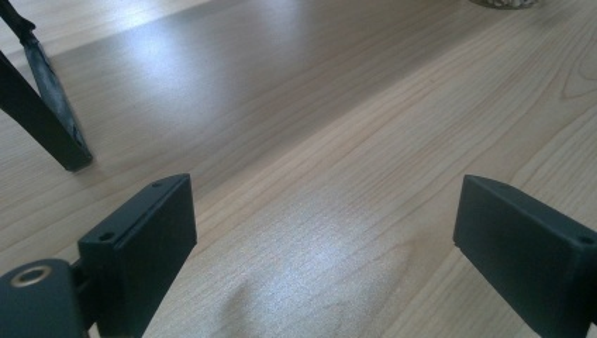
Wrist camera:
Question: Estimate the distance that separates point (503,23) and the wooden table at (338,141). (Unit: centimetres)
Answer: 19.0 cm

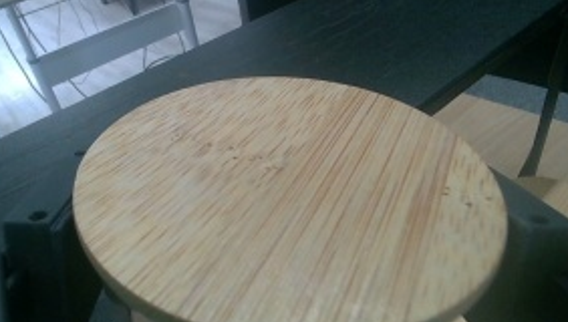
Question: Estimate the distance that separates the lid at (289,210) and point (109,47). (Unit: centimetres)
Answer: 202.3 cm

